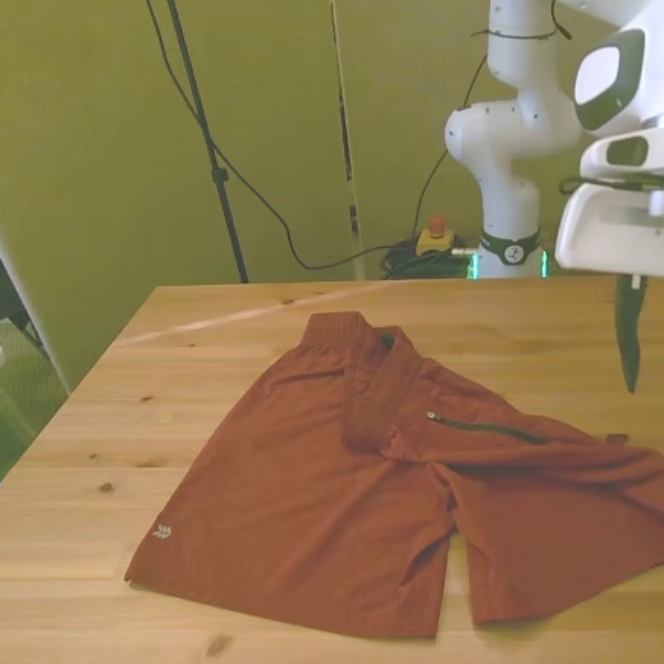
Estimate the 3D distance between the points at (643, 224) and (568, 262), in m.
0.066
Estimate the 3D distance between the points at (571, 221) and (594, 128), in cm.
12.9
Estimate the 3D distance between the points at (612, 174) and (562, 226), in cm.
5.5
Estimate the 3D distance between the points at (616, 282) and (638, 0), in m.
0.350
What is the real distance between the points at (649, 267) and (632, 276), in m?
0.015
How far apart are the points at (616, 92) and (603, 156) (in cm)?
8.0
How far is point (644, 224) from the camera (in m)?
0.483
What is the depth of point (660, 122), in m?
0.467
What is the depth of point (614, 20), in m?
0.674
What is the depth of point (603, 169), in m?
0.470
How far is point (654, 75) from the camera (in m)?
0.478
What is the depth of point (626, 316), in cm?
49.6
